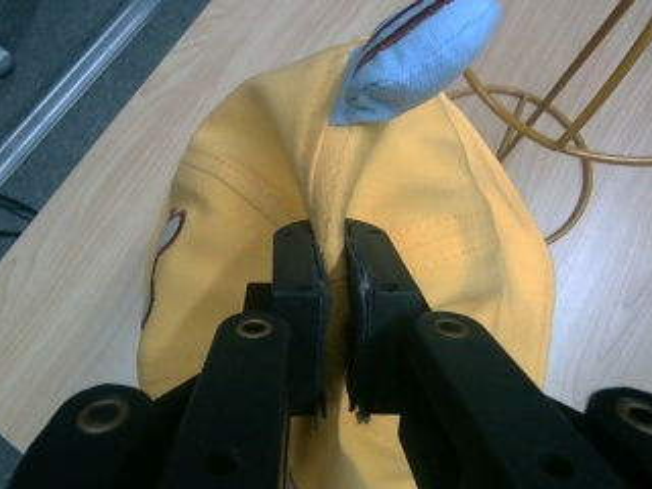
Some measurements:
Q: How long would a straight line from point (272, 337) to the hat seen at (424, 204) be?
[A] 89 mm [B] 151 mm [C] 256 mm [D] 52 mm
A: A
Q: distance camera point (333, 278)
[A] 432 mm [B] 97 mm [C] 46 mm [D] 205 mm
A: B
Q: The hat seen at (424, 204) is how far from the camera?
[A] 236 mm [B] 89 mm [C] 145 mm [D] 384 mm
A: C
Q: How long would a straight line from point (569, 322) to point (176, 280) be?
[A] 194 mm [B] 575 mm [C] 334 mm
A: C
Q: Distance from camera: which is greater, point (56, 182) or point (176, 280)?
[A] point (176, 280) [B] point (56, 182)
A: B
Q: Can you tell if point (569, 322) is closer to the camera than point (272, 337)?
[A] Yes [B] No
A: B
